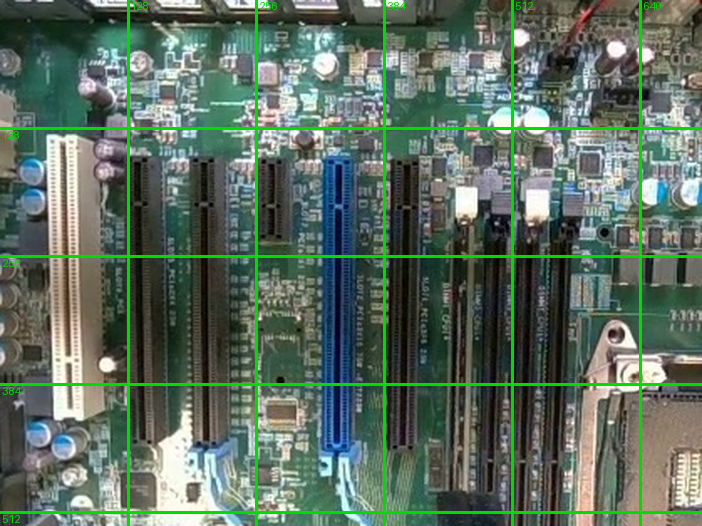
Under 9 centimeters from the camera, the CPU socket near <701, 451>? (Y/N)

N

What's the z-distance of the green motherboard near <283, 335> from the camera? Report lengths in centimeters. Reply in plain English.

The photo places the green motherboard near <283, 335> at a depth of 21.3 centimeters.

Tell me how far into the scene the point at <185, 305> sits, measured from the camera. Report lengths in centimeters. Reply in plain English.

Measured from the camera, the point at <185, 305> is 21.5 centimeters away.

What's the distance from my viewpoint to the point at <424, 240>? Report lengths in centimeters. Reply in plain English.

The point at <424, 240> appears at a camera distance of 20.8 centimeters.

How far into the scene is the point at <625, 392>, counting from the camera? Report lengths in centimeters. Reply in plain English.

The photo places the point at <625, 392> at a depth of 19.9 centimeters.

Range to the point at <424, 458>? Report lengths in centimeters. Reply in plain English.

The camera sees the point at <424, 458> at a depth of 20.7 centimeters.

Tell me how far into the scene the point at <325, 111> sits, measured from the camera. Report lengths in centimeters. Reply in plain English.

The distance between the lens and the point at <325, 111> is 21.2 centimeters.

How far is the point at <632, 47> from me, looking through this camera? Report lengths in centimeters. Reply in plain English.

The distance from the camera to the point at <632, 47> is 20.2 centimeters.

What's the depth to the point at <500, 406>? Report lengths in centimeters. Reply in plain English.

The estimated depth of the point at <500, 406> from the camera is 20.3 centimeters.

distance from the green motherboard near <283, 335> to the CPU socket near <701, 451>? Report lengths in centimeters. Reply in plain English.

A straight line from the green motherboard near <283, 335> to the CPU socket near <701, 451> would be 13.9 centimeters long.

